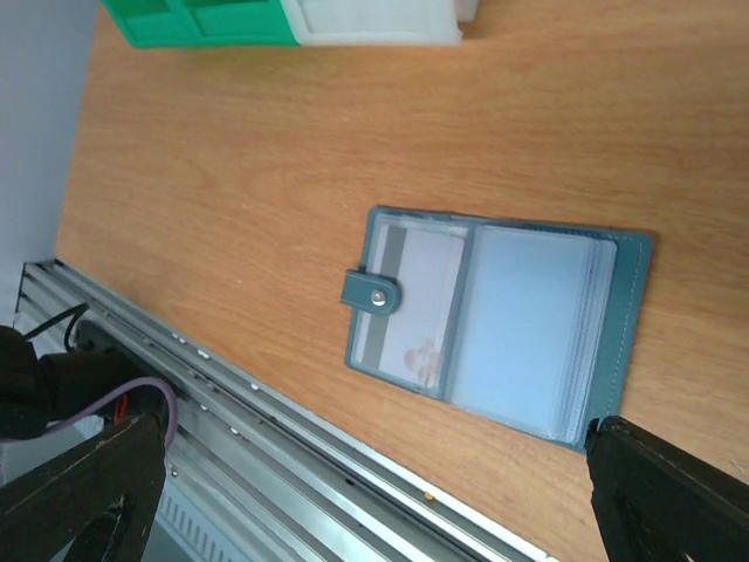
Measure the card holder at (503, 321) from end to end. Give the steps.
Physical size ≈ 15.7 cm
Edges: (345, 285), (631, 346)
Size in pixels = sqrt((631 - 345)^2 + (346 - 285)^2) = 292 px
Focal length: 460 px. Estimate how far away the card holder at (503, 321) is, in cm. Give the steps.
Depth = focal length * physical size / size in pixels = 460 * 15.7 / 292 = 24.7 cm
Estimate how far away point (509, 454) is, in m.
0.23
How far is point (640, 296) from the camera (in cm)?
20.0
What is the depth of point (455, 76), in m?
0.27
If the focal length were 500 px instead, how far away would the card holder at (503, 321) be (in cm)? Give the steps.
Depth = focal length * physical size / size in pixels = 500 * 15.7 / 292 = 26.9 cm
